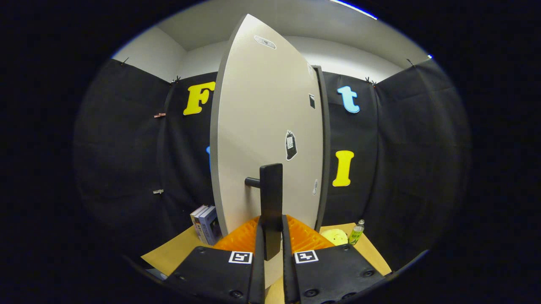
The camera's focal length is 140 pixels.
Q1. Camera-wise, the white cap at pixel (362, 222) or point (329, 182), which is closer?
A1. The nearer one is the white cap at pixel (362, 222).

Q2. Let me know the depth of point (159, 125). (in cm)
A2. Depth: 80.2 centimetres.

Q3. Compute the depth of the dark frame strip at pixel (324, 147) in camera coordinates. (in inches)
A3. 14.6 inches.

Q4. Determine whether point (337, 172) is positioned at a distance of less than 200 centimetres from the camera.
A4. yes

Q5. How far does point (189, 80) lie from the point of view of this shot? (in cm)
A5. Roughly 82.3 centimetres from the viewpoint.

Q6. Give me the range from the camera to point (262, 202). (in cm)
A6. It's about 11.5 centimetres away.

